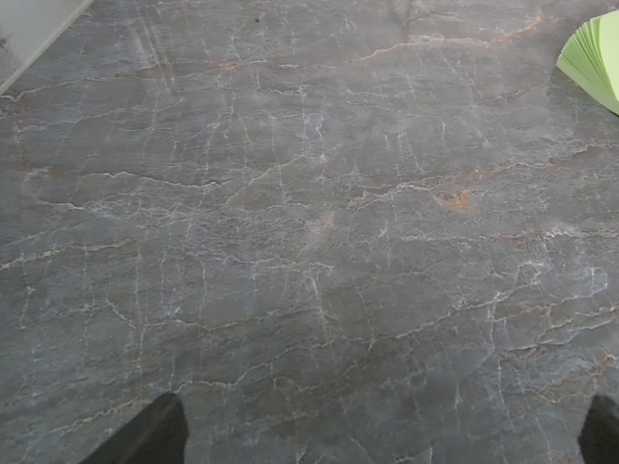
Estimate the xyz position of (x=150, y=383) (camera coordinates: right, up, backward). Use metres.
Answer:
(-0.059, -0.054, -0.178)

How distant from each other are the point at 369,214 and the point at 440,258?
0.041 metres

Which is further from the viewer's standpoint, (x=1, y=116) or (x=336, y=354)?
(x=1, y=116)

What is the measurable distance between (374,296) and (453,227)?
0.055m

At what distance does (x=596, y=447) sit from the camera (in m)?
0.085

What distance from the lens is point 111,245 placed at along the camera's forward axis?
0.212 meters

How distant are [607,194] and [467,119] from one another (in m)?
0.089

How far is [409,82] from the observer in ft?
0.861

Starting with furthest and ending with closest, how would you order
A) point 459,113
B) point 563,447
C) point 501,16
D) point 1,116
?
point 501,16
point 1,116
point 459,113
point 563,447

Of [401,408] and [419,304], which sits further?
[419,304]

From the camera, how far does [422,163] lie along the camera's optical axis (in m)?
0.224

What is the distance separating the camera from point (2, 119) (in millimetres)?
267

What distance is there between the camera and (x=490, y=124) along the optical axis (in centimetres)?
23.7

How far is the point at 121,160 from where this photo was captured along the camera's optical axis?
0.790ft

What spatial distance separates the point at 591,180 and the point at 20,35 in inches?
16.24

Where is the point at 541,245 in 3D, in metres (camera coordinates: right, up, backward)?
(0.117, -0.007, -0.192)

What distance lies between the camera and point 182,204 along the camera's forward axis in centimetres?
22.2

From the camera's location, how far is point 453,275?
18.8cm

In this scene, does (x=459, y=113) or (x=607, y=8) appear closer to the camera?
(x=459, y=113)

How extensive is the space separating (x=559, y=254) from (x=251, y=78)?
0.211 meters

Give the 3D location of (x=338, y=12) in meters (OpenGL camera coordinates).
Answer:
(0.023, 0.164, -0.311)

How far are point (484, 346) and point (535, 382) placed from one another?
0.076ft

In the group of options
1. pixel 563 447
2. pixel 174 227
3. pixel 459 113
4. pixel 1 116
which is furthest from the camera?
pixel 1 116
